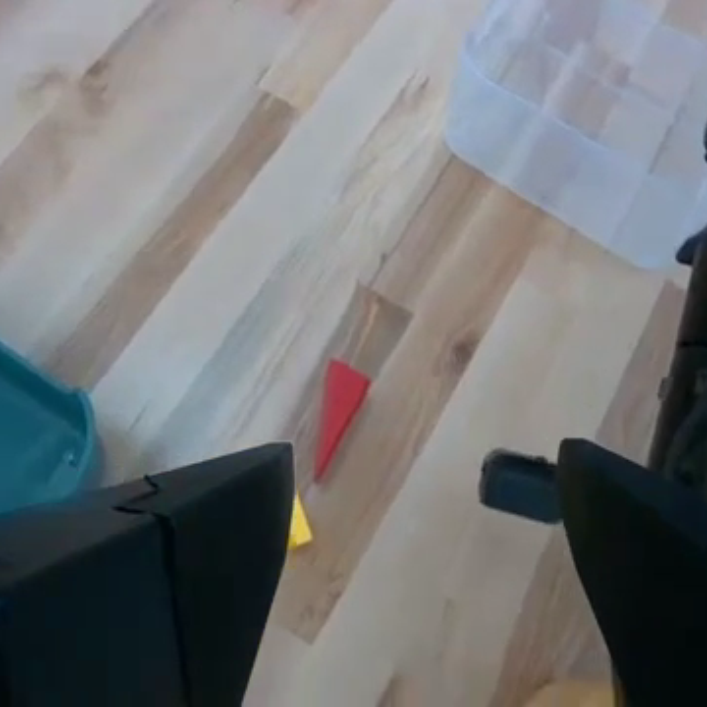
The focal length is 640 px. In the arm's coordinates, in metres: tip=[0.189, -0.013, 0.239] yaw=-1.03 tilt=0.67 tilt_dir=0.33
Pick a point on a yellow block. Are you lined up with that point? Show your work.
Yellow block: pixel (305, 539)
Where the gripper would land if lowered vertically: (312, 531)
Gap right in the image ≈ -0.005 m
Gap up in the image ≈ -0.005 m
Image right, in the arm's axes = (cos(yaw), sin(yaw)) = (cos(-1.03), sin(-1.03)) = (0.515, -0.857)
Image up, in the arm's axes = (-sin(yaw), cos(yaw)) = (0.857, 0.515)
Move = gap right × image right + gap up × image up = -0.005 × (0.515, -0.857) + (-0.005) × (0.857, 0.515) = (-0.007, 0.002) m
Target = tip + move = (0.189, -0.013) + (-0.007, 0.002) = (0.182, -0.011) m
Length of the move = √((-0.007)² + 0.002²) = 0.007 m
Lined up (within 0.02 m)? 0.007 < 0.02, so yes
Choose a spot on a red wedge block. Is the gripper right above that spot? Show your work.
Red wedge block: pixel (348, 383)
Where the gripper would land if lowered vertically: (312, 531)
Gap right in the image ≈ 0.019 m
Gap up in the image ≈ 0.082 m
Image right, in the arm's axes = (cos(yaw), sin(yaw)) = (cos(-1.03), sin(-1.03)) = (0.515, -0.857)
Image up, in the arm's axes = (-sin(yaw), cos(yaw)) = (0.857, 0.515)
Move = gap right × image right + gap up × image up = 0.019 × (0.515, -0.857) + 0.082 × (0.857, 0.515) = (0.080, 0.026) m
Target = tip + move = (0.189, -0.013) + (0.080, 0.026) = (0.269, 0.013) m
Length of the move = √(0.080² + 0.026²) = 0.084 m
Lined up (within 0.02 m)? 0.084 ≥ 0.02, so no
